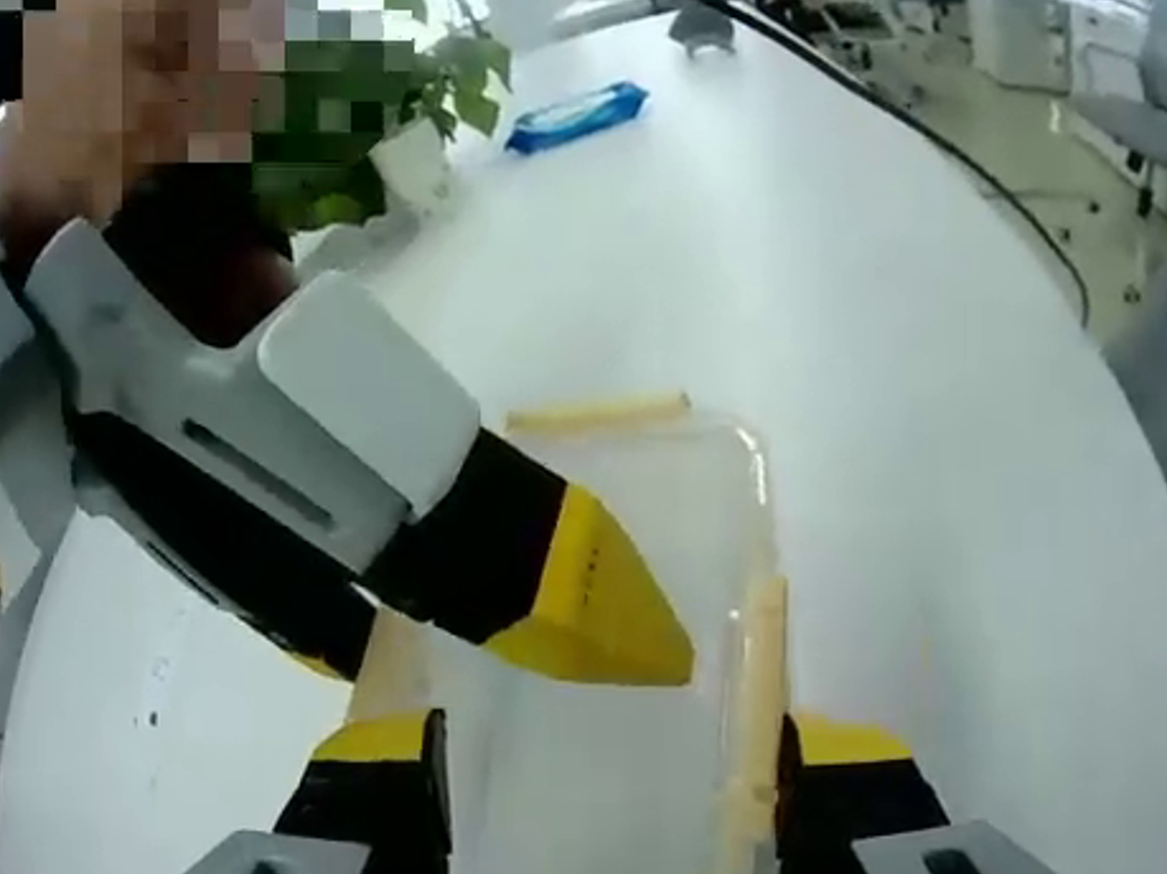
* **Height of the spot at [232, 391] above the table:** 168 millimetres
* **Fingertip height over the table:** 68 millimetres
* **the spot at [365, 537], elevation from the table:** 141 millimetres
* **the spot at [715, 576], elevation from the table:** 0 millimetres
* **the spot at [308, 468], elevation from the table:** 153 millimetres
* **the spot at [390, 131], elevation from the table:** 116 millimetres
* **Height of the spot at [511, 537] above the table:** 125 millimetres
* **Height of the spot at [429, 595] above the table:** 125 millimetres
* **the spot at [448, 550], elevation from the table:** 130 millimetres
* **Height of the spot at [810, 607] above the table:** 0 millimetres
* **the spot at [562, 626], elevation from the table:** 114 millimetres
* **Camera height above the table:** 190 millimetres
